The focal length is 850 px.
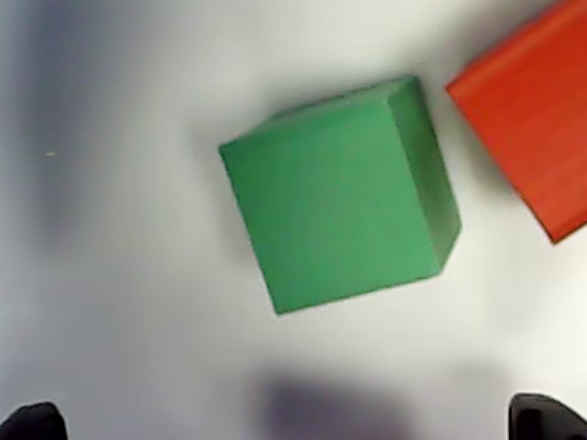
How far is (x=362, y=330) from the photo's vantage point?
117 millimetres

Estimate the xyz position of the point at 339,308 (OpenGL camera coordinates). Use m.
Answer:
(0.006, -0.012, -0.118)

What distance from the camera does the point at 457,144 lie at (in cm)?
10.8

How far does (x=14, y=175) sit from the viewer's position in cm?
12.9

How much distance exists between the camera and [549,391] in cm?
11.1

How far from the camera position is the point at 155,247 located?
12.5 cm

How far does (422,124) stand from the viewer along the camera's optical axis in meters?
0.102

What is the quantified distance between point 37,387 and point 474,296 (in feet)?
0.259

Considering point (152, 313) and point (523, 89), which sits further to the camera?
point (152, 313)

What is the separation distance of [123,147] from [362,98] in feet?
0.143

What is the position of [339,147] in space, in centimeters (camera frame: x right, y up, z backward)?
(0.5, 0.8, -9.2)

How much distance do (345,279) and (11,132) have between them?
0.065 m

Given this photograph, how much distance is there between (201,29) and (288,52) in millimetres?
13

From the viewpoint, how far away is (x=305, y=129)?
3.66 inches

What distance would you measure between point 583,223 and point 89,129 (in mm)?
73

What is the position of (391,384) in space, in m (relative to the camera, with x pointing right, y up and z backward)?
(0.014, -0.023, -0.118)

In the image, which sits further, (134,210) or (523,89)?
(134,210)

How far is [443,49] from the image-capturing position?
0.104 m

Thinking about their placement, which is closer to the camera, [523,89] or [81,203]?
[523,89]

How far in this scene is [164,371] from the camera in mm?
130

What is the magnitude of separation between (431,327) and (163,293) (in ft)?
0.134
